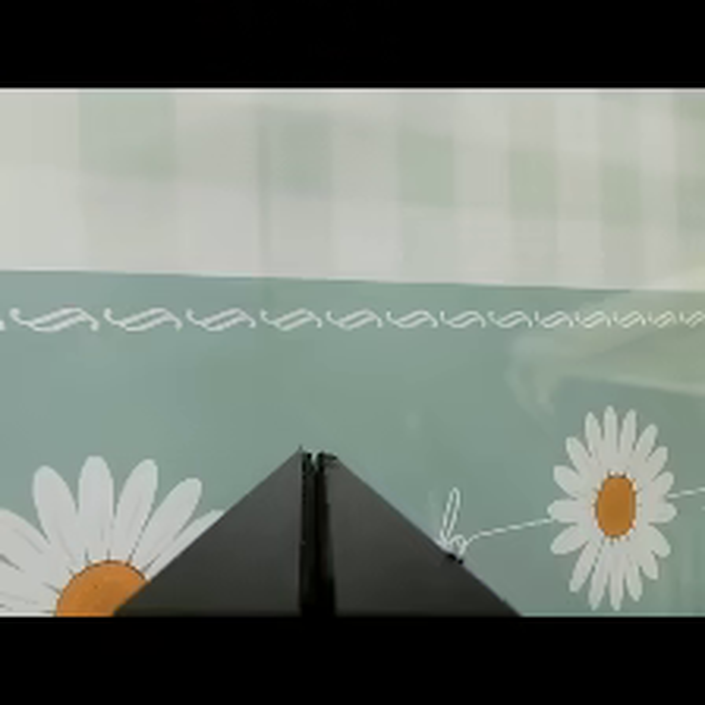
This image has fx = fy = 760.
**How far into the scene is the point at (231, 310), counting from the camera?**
about 32.8 centimetres

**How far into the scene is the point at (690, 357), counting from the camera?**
about 50.0 centimetres

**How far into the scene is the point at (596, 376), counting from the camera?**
about 45.1 centimetres

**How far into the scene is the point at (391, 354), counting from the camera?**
about 37.3 centimetres

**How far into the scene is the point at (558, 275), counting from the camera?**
about 43.7 centimetres

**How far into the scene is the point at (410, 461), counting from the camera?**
about 37.7 centimetres

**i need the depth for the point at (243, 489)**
about 32.8 centimetres

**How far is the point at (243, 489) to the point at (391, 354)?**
about 10.1 centimetres

